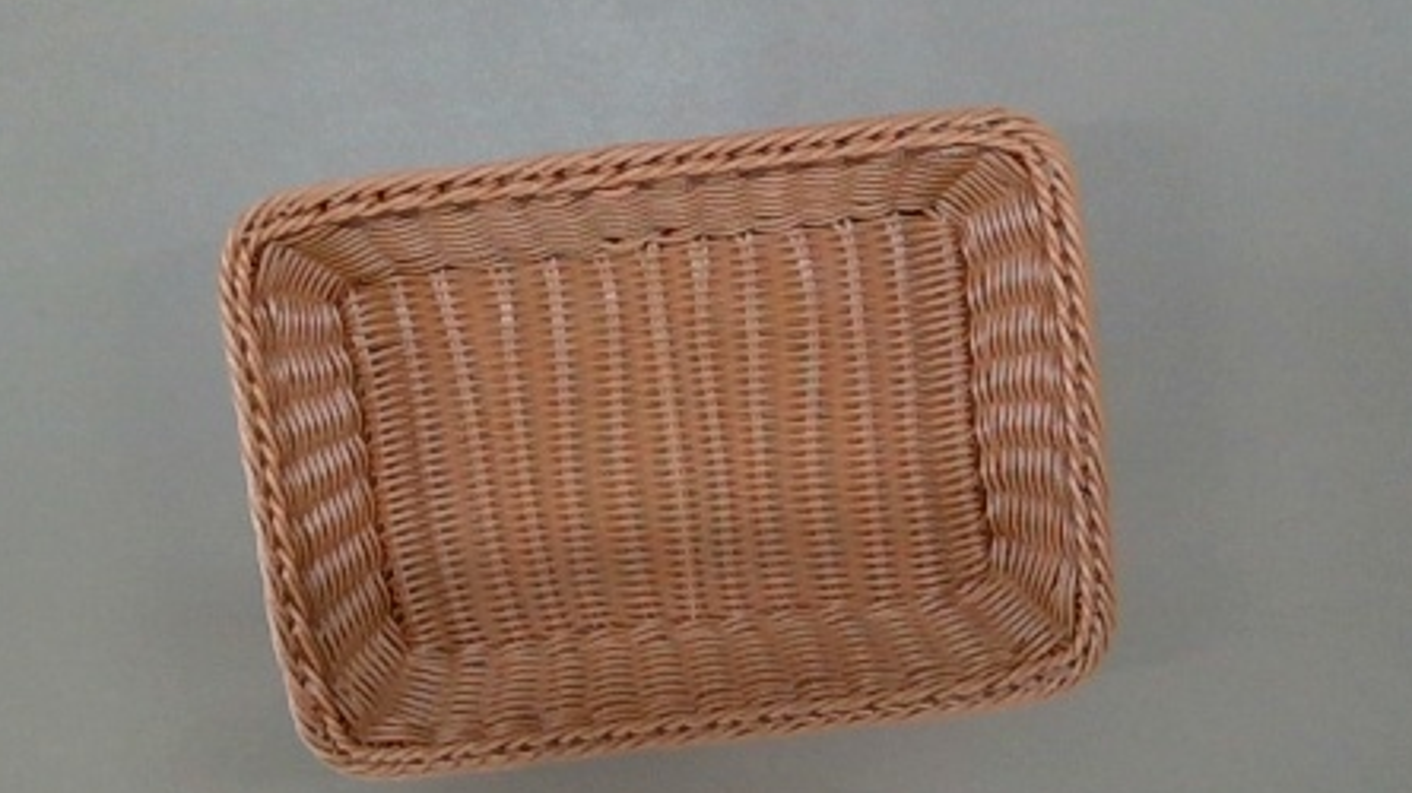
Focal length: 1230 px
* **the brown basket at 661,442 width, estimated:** 33 cm
